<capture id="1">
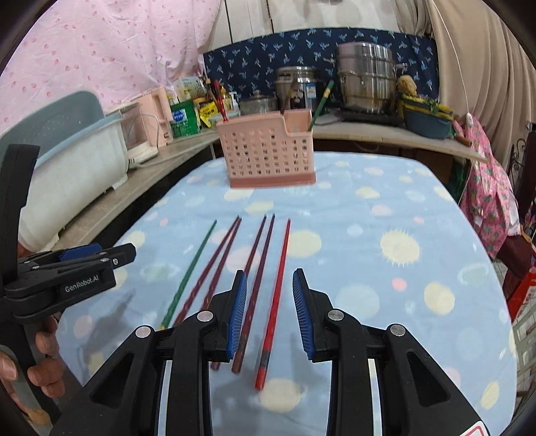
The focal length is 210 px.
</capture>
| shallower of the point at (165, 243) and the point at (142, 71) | the point at (165, 243) |
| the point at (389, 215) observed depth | 29.6 centimetres |
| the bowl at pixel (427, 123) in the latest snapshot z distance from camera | 54.0 centimetres |
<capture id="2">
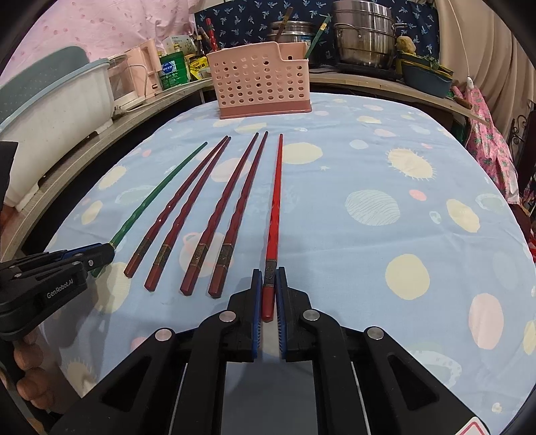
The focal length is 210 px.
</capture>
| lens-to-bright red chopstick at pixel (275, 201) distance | 17.7 centimetres |
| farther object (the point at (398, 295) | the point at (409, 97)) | the point at (409, 97) |
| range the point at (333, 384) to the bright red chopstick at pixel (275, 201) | 15.0 centimetres |
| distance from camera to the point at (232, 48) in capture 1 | 92.2 centimetres |
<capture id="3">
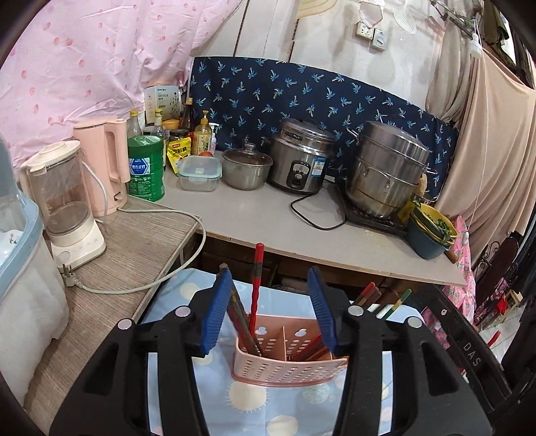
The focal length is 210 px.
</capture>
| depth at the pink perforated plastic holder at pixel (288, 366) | 20.0 centimetres |
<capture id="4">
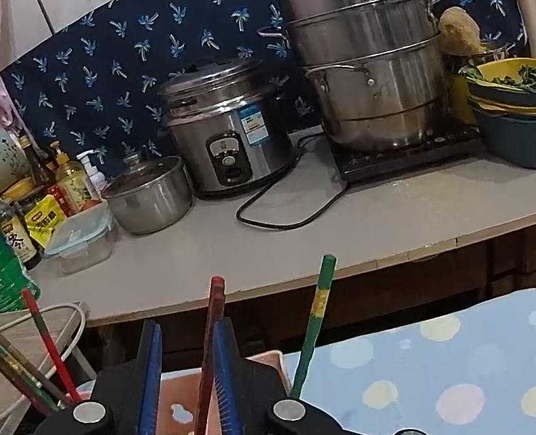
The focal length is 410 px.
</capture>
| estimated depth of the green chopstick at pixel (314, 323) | 25.6 centimetres |
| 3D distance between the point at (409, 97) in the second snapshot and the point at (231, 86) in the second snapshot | 59.7 centimetres |
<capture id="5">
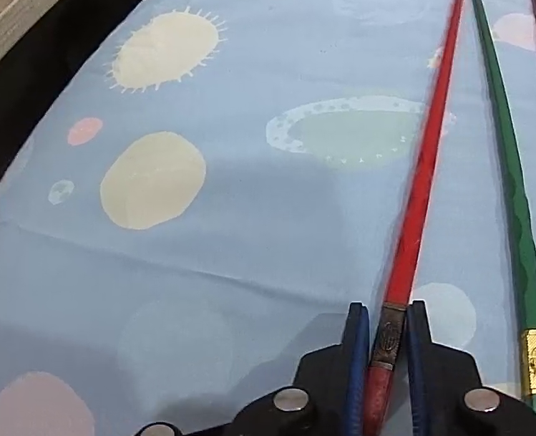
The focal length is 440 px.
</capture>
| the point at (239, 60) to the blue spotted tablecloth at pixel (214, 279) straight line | 11.3 centimetres |
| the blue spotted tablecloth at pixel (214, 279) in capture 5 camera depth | 14.6 centimetres |
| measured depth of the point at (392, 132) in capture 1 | 62.6 centimetres |
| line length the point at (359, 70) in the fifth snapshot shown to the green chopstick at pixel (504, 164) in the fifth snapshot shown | 7.9 centimetres |
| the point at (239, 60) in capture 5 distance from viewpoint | 20.7 centimetres |
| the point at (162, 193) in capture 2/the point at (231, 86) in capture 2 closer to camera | the point at (162, 193) in capture 2 |
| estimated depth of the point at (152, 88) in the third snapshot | 63.9 centimetres |
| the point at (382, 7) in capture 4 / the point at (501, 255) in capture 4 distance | 47.0 centimetres |
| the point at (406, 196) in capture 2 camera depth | 16.5 centimetres |
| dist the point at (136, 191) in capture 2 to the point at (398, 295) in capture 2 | 29.8 centimetres |
